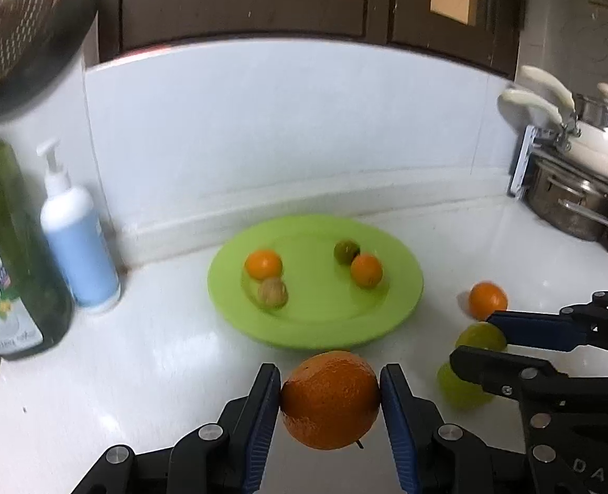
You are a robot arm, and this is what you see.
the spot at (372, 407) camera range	10.1 centimeters
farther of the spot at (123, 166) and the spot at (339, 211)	the spot at (339, 211)
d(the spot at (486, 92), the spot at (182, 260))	55.7 centimeters
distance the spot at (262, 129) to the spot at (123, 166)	17.0 centimeters
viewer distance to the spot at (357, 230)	40.1 centimeters
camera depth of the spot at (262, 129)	37.2 centimeters
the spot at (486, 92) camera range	45.9 centimeters
